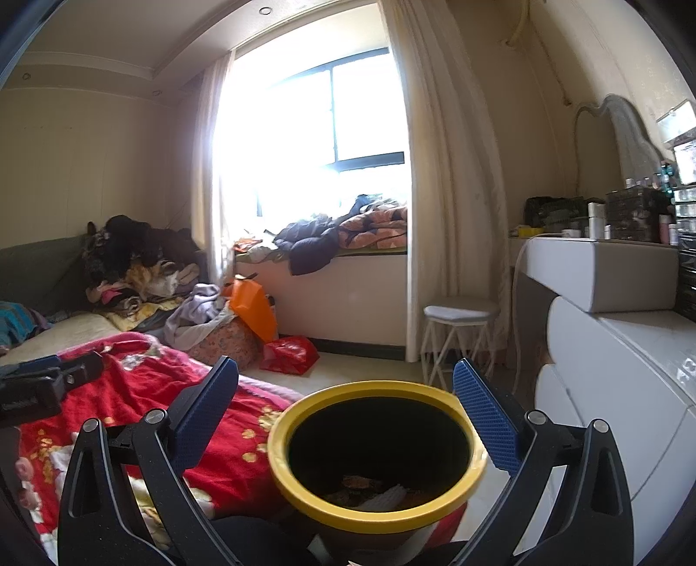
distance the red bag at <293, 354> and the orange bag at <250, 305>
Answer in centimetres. ~40 cm
